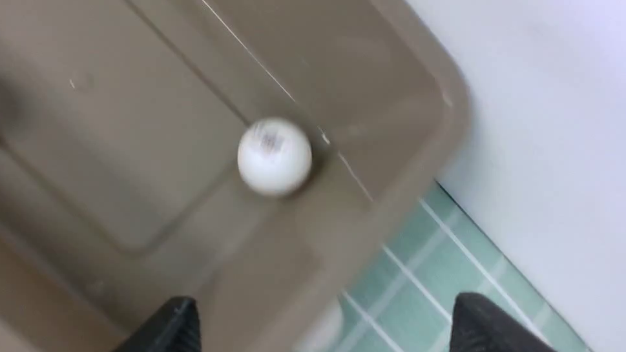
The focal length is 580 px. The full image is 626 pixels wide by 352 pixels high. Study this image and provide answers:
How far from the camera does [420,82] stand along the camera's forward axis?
0.957 feet

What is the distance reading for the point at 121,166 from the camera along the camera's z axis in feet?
1.03

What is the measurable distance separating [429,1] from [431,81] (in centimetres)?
3.7

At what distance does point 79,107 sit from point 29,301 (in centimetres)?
11.4

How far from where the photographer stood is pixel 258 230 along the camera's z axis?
1.099 ft

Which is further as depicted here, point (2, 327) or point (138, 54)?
point (138, 54)

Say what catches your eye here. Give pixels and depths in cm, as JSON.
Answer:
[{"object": "blurred outer ball", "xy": [328, 334], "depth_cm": 31.3}]

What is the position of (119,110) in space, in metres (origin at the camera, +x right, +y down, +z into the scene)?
(-0.104, -0.035, 0.317)

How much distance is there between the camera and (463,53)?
0.29m

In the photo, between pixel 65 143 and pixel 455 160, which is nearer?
pixel 65 143

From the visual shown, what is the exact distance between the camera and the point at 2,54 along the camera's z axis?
0.979 feet

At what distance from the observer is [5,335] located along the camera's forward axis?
7.81 inches

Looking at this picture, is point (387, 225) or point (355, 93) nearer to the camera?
point (387, 225)

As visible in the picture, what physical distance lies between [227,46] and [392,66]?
4.06 inches

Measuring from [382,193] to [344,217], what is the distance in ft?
0.07

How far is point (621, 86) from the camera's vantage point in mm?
247

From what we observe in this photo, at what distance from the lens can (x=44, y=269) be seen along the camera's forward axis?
0.29 m

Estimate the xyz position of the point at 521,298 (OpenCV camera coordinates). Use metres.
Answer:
(0.144, 0.084, 0.405)
